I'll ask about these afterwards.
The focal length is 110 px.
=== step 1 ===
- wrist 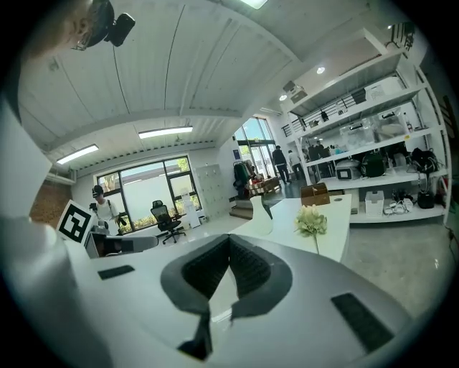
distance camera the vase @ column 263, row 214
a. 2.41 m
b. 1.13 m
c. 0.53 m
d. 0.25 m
c. 0.53 m
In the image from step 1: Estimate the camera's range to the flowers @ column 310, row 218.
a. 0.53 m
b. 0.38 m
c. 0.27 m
b. 0.38 m
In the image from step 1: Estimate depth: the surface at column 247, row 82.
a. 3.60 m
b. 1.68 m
b. 1.68 m
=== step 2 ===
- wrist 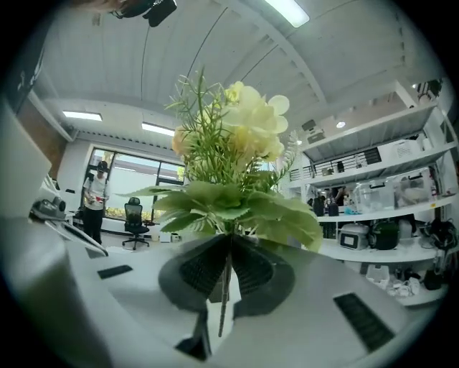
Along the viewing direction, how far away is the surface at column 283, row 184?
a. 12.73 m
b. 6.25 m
b. 6.25 m
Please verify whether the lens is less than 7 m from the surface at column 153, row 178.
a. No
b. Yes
b. Yes
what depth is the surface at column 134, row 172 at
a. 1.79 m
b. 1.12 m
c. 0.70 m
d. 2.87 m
d. 2.87 m
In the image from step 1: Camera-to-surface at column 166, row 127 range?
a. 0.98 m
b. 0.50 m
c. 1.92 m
c. 1.92 m
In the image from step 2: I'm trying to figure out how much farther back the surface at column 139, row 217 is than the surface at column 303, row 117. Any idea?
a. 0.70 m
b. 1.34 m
a. 0.70 m
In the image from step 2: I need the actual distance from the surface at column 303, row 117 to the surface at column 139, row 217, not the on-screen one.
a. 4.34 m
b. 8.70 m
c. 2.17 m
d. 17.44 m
a. 4.34 m
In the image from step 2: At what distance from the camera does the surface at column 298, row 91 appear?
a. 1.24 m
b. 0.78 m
a. 1.24 m
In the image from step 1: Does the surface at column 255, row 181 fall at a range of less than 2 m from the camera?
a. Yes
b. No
b. No
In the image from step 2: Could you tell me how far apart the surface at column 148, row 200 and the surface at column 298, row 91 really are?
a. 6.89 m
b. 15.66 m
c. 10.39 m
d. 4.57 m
d. 4.57 m
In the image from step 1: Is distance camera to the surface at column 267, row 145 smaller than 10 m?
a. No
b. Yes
b. Yes
